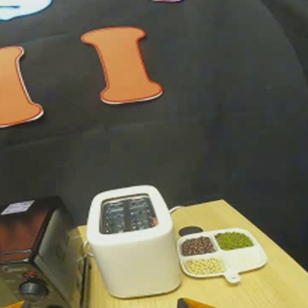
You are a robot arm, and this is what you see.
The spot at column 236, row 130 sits 72 centimetres from the camera.
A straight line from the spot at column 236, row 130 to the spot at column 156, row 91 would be 24 centimetres long.
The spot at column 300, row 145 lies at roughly 75 centimetres from the camera.
